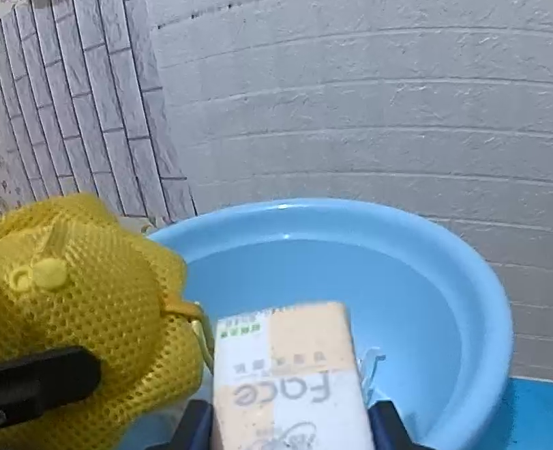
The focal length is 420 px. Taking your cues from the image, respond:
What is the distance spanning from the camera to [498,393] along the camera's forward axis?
4.87 inches

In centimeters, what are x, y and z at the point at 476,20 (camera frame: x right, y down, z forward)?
(27.1, -30.0, 49.3)

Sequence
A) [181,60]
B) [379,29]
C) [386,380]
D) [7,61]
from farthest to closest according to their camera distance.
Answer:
1. [7,61]
2. [181,60]
3. [379,29]
4. [386,380]

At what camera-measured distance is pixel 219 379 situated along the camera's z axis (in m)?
0.121

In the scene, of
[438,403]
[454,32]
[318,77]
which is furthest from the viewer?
[318,77]

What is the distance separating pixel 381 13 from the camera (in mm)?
547

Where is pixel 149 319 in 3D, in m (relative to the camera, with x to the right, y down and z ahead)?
(-0.046, 0.032, 0.142)

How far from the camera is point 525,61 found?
0.487m

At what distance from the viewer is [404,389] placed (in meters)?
0.229

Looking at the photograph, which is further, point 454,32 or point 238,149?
point 238,149

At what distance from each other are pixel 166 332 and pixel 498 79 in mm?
574

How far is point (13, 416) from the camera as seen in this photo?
9.1cm

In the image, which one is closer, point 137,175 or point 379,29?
point 379,29

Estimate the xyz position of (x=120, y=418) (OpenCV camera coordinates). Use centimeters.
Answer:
(-5.4, 6.3, 12.3)

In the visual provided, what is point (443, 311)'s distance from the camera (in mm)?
212

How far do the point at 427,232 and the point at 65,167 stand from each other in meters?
0.979

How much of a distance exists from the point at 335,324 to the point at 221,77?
0.648 metres

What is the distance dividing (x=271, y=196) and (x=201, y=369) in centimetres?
63.3

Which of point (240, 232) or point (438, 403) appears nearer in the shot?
point (438, 403)

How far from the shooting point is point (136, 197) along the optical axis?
918 mm

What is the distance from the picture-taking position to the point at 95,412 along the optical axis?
12.0 cm

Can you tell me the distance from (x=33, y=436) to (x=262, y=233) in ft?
0.744

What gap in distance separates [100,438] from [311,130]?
0.619 metres
